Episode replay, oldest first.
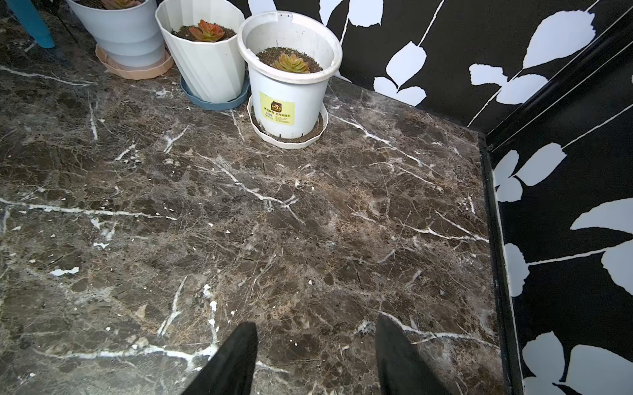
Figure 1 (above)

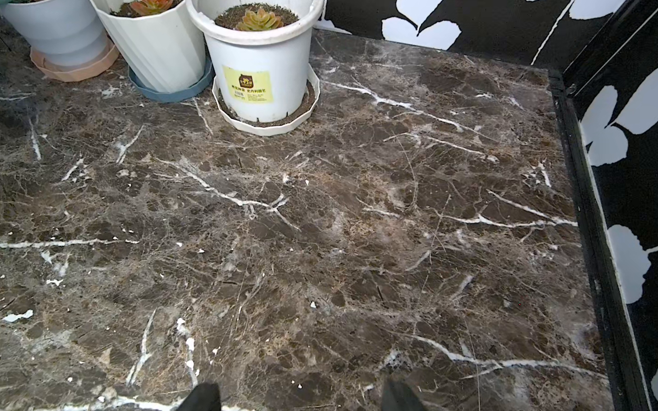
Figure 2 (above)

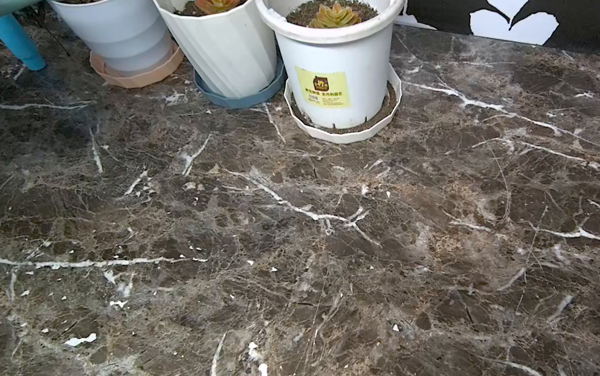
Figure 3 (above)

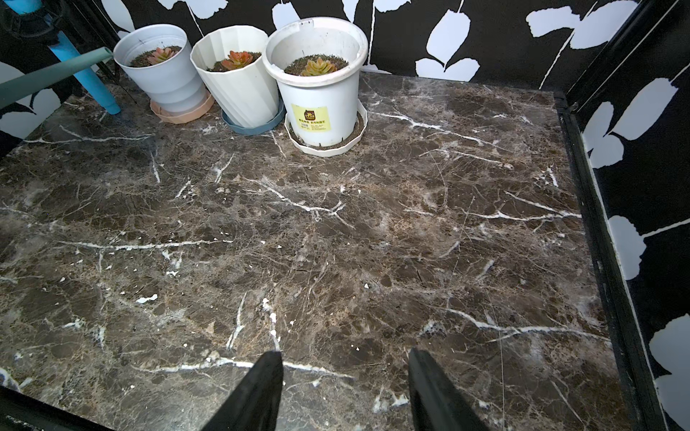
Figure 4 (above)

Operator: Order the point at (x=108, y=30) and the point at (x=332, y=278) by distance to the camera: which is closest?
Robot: the point at (x=332, y=278)
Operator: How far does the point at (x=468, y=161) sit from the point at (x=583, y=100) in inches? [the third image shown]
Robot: 8.4 inches
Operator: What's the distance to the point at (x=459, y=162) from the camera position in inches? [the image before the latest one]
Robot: 16.7 inches
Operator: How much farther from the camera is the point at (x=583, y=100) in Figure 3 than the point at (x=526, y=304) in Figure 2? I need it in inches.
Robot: 2.3 inches
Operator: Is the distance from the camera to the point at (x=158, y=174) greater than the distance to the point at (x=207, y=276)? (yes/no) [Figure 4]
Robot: yes
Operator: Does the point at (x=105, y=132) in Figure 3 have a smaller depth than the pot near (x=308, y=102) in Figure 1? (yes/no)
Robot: no
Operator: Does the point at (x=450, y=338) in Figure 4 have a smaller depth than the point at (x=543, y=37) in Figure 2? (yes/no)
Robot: yes
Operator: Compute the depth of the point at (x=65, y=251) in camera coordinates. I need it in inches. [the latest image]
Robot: 15.7 inches
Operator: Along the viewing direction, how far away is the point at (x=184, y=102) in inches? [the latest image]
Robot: 19.5 inches
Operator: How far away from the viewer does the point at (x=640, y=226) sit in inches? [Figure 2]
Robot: 18.2 inches
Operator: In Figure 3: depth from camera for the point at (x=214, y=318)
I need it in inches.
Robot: 14.5 inches
